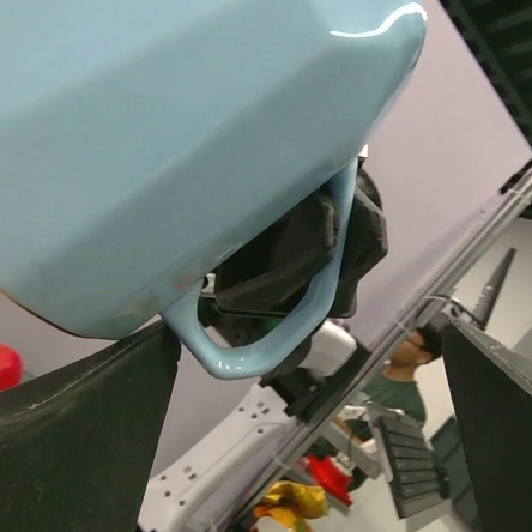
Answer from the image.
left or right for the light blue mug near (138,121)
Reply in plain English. With respect to the fingers, the light blue mug near (138,121) is located on the left.
